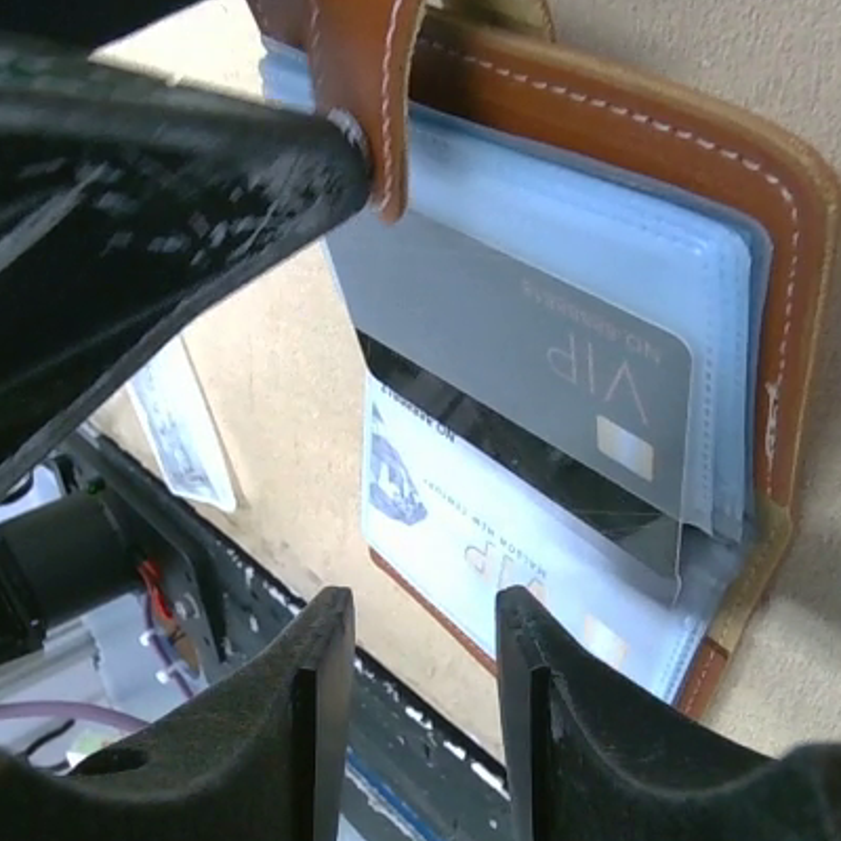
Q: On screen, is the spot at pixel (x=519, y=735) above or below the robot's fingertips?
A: In the picture, the spot at pixel (x=519, y=735) is below the robot's fingertips.
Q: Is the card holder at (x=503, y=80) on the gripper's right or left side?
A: right
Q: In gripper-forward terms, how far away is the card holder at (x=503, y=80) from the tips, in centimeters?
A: Still 2.4 centimeters.
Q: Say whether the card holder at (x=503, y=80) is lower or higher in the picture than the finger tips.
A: The card holder at (x=503, y=80) is higher in the picture.
